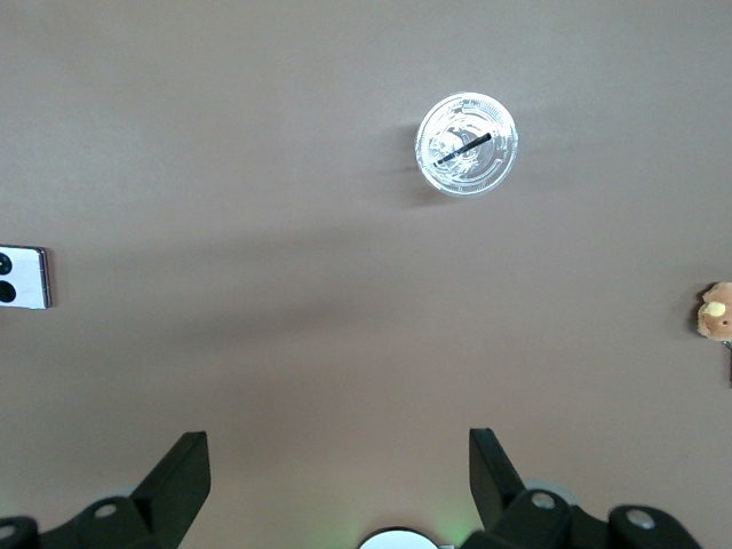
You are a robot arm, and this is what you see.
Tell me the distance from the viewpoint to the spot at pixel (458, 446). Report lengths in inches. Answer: 26.0
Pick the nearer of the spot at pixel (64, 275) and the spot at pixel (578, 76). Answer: spot at pixel (578, 76)
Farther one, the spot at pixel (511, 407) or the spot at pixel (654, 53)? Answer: spot at pixel (511, 407)
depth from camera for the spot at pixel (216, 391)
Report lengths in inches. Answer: 25.8
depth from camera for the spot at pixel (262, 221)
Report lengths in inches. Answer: 23.2
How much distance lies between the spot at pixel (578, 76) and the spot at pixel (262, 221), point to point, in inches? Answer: 17.0
